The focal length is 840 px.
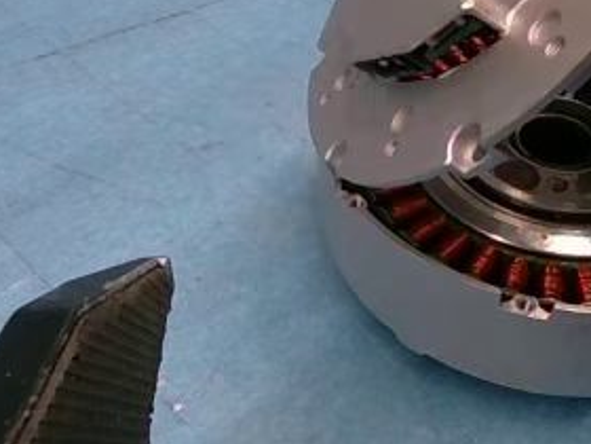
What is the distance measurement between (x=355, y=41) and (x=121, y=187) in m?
0.071

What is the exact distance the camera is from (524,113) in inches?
3.99

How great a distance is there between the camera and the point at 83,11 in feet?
0.726

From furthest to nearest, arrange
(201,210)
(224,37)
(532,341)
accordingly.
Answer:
1. (224,37)
2. (201,210)
3. (532,341)

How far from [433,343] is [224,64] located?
9.8 centimetres

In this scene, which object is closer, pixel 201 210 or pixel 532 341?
pixel 532 341

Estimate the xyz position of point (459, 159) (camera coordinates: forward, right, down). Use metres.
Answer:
(0.110, 0.022, -0.008)

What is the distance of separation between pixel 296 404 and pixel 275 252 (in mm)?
34

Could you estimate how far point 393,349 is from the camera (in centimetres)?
15.3

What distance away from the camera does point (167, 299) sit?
0.109 metres

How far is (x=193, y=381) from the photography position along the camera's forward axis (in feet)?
0.490

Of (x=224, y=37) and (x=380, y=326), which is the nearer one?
(x=380, y=326)

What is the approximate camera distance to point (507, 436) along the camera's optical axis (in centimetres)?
14.2

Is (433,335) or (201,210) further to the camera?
(201,210)

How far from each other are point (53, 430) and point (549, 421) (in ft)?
0.314

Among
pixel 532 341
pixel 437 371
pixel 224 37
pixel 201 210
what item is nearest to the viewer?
pixel 532 341

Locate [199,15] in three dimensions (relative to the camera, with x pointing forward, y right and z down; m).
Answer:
(0.219, -0.025, -0.054)

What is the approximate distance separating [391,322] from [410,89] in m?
0.044

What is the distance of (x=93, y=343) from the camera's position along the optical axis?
0.083 metres

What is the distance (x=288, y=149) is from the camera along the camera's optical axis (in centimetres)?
18.7

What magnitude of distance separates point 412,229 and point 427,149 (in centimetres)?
3.0

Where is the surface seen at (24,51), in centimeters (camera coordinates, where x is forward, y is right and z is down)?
(21.1, -6.7, -4.3)

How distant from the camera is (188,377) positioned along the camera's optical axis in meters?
0.150
